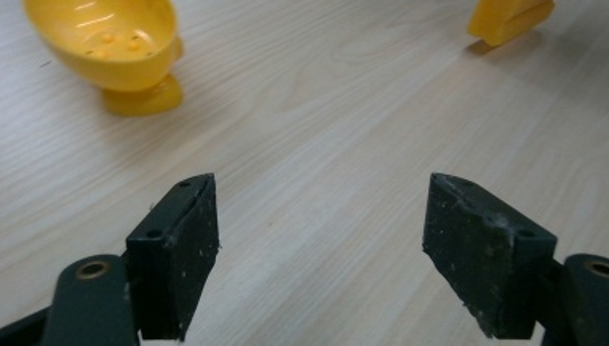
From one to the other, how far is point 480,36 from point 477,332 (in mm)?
259

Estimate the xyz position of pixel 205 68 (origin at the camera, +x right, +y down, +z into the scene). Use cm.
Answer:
(-7.6, -8.0, 26.3)

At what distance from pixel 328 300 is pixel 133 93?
16.8 centimetres

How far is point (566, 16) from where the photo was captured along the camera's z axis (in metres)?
0.40

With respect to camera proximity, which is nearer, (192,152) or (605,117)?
(192,152)

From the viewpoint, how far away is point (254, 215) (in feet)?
0.62

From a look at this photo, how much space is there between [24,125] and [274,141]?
0.15 meters

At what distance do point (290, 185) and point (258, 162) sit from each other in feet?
0.08

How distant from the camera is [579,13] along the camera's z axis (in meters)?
0.41

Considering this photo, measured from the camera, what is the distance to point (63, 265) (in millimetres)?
159

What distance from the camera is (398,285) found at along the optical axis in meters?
0.17

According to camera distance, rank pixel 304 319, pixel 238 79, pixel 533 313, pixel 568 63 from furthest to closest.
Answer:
1. pixel 568 63
2. pixel 238 79
3. pixel 304 319
4. pixel 533 313

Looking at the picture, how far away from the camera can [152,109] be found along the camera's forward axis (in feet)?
0.73

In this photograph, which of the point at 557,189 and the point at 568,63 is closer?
the point at 557,189

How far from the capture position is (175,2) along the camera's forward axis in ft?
1.04

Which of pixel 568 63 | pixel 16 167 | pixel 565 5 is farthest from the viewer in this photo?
pixel 565 5

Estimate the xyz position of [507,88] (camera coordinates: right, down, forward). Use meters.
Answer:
(0.170, -0.071, 0.295)

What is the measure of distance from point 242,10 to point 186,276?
12.01 inches

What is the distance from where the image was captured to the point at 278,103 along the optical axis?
0.25m

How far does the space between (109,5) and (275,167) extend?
0.15 meters

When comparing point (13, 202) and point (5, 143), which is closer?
point (13, 202)

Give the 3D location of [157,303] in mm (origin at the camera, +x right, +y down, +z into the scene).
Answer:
(-30, 26, 69)

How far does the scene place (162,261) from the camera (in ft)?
0.22
